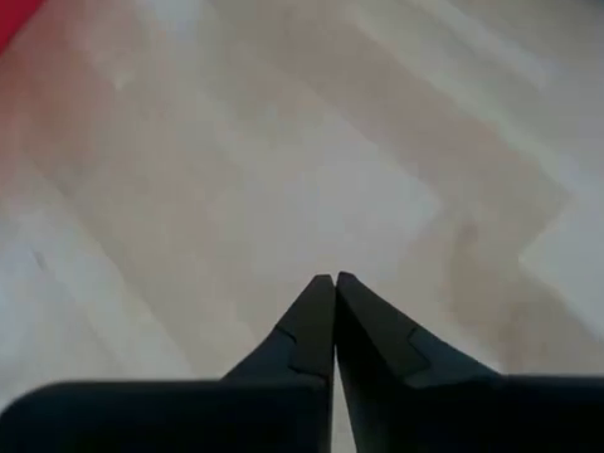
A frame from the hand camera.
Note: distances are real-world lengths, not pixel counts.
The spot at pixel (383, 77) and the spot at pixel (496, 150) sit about 8.0 cm from each other.
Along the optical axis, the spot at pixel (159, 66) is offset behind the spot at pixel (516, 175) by 7.8 cm.
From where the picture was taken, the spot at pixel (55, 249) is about 31.9 cm away.
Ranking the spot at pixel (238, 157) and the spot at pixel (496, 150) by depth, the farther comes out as the spot at pixel (238, 157).
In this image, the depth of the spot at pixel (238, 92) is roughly 28.3 cm.
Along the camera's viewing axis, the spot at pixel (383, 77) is 25.4 cm out.
